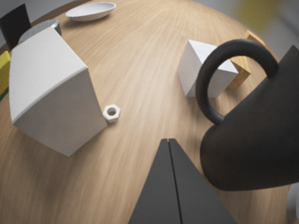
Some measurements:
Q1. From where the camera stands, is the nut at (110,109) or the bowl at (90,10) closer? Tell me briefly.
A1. That would be the nut.

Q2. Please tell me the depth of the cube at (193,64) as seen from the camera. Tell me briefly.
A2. About 0.108 m from the camera.

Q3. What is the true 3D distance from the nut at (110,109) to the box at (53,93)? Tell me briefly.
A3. About 0.066 m apart.

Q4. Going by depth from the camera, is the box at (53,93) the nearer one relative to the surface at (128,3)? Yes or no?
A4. yes

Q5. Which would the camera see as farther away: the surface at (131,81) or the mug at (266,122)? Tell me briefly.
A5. My answer is the surface at (131,81).

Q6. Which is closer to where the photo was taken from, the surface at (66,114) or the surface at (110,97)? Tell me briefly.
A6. The surface at (66,114) is closer.

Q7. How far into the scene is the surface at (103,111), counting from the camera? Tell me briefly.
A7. About 0.109 m.

